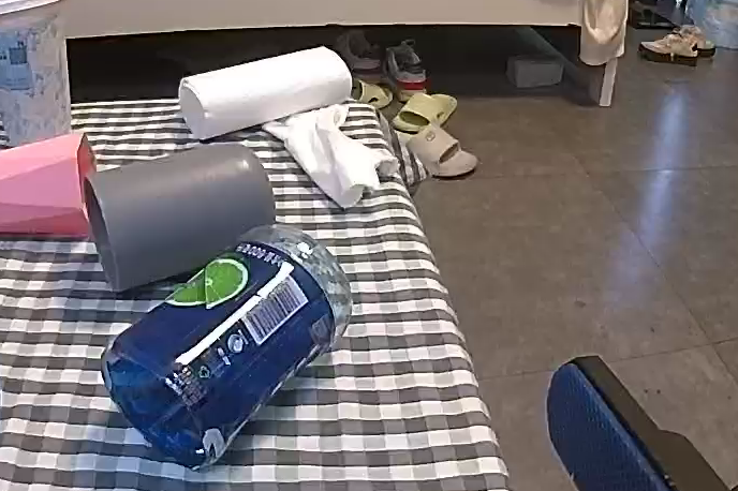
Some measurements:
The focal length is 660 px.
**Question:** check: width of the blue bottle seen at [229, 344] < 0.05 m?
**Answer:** Nope.

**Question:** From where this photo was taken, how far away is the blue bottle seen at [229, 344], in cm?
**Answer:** 26.2 cm.

